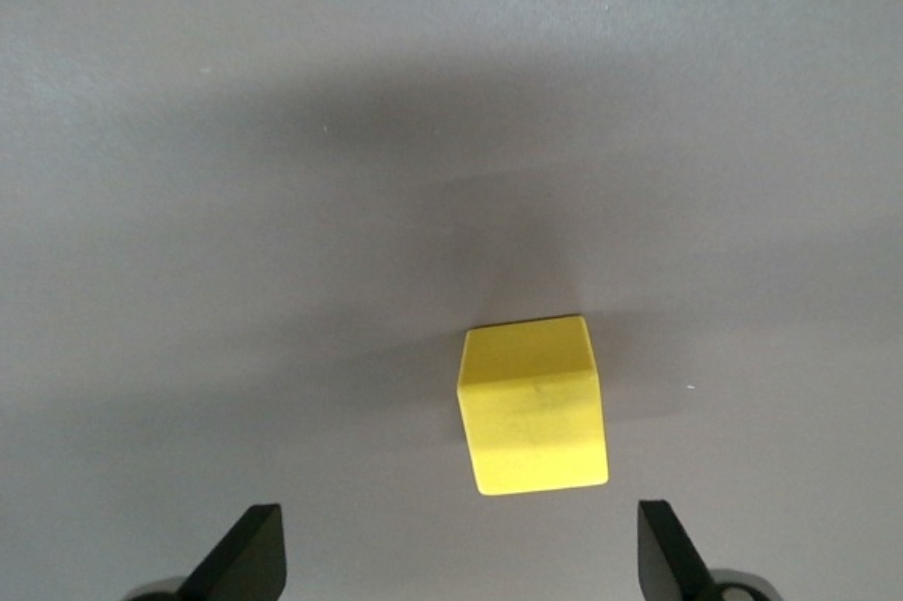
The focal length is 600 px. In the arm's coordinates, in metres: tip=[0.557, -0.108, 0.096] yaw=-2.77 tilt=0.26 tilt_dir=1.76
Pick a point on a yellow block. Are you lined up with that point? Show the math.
Yellow block: at (533, 406)
Where the gripper would land: (475, 417)
Gap right in the image ~ 0.020 m
Gap up in the image ~ 0.005 m
Image right, in the arm's axes = (cos(yaw), sin(yaw)) = (cos(-2.77), sin(-2.77)) = (-0.932, -0.363)
Image up, in the arm's axes = (-sin(yaw), cos(yaw)) = (0.363, -0.932)
Move = gap right * image right + gap up * image up = 0.020 * (-0.932, -0.363) + 0.005 * (0.363, -0.932) = (-0.017, -0.012) m
New position = tip + move = (0.557, -0.108) + (-0.017, -0.012) = (0.540, -0.120) m
Distance to move = sqrt((-0.017)**2 + (-0.012)**2) = 0.021 m
Lined up (within 0.02 m)? 0.021 >= 0.02, so no
